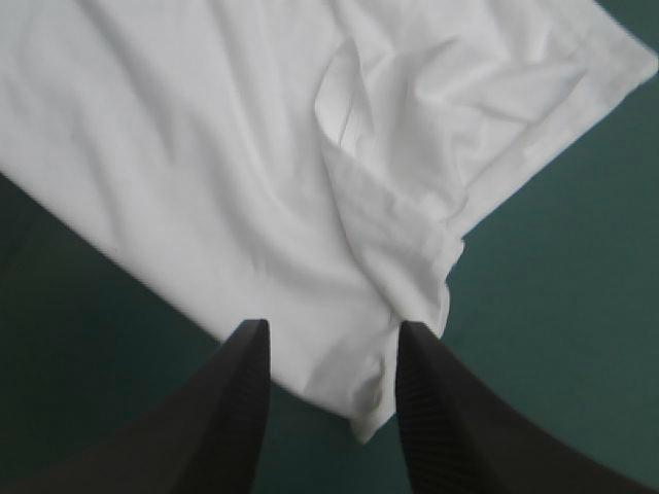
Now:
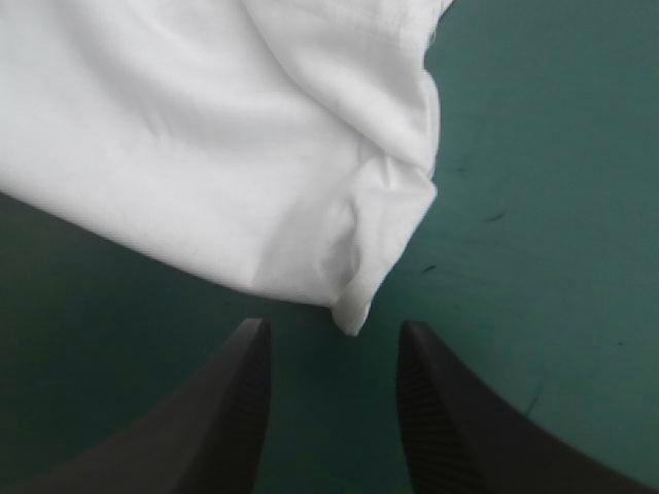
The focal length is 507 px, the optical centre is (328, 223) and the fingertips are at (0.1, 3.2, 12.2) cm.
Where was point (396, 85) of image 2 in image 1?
[424, 288]
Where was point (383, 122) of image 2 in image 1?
[411, 310]
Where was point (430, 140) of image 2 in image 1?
[439, 329]
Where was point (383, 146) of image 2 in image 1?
[408, 322]
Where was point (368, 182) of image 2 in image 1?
[394, 345]
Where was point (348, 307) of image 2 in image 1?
[365, 426]
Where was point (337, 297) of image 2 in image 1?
[357, 416]
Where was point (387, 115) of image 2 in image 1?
[415, 304]
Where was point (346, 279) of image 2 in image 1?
[368, 409]
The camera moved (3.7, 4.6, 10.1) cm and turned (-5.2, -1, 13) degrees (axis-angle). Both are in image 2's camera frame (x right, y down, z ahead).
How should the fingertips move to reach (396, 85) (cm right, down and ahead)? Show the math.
Same point in image 1: (424, 288)
Lens distortion: small
With the camera's turn undone = (424, 288) rotated by (5.2, 1, -13) degrees = (440, 218)
Shift in y = 218 - 85 = 133 px
Pixels from centre = 218 - 223 = -5 px
Depth = (focal length * move down - pixels from centre * move ahead) / shift = (507 * 4.6 - (-5) * 10.1) / 133 = (2332.2 - (-50.5)) / 133 = 2382.7 / 133 = 17.9 cm
Right of the camera = (x - centre x) * depth / focal length = (396 - 328) * 17.9 / 507 = 2.4 cm
Down from the camera = (y - centre y) * depth / focal length = (85 - 223) * 17.9 / 507 = -4.9 cm
From the fingertips = (right, down, depth) - fingertips = (2.4, -4.9, 17.9) - (0.1, 3.2, 12.2) = (2.3, -8.1, 5.7) cm
If I closed now, would that point be between the fingertips? no
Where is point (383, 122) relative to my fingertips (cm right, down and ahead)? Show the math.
Same point in image 1: (411, 310)
Lens distortion: small
With the camera's turn undone = (411, 310) rotated by (5.2, 1, -13) degrees = (431, 242)
Shift in y = 242 - 122 = 120 px
Pixels from centre = 242 - 223 = 19 px
Depth = (focal length * move down - pixels from centre * move ahead) / shift = (507 * 4.6 - 19 * 10.1) / 120 = (2332.2 - 191.9) / 120 = 2140.3 / 120 = 17.8 cm
Right of the camera = (x - centre x) * depth / focal length = (383 - 328) * 17.8 / 507 = 1.9 cm
Down from the camera = (y - centre y) * depth / focal length = (122 - 223) * 17.8 / 507 = -3.5 cm
From the fingertips = (right, down, depth) - fingertips = (1.9, -3.5, 17.8) - (0.1, 3.2, 12.2) = (1.8, -6.7, 5.6) cm
If I closed now, would that point be between the fingertips? no
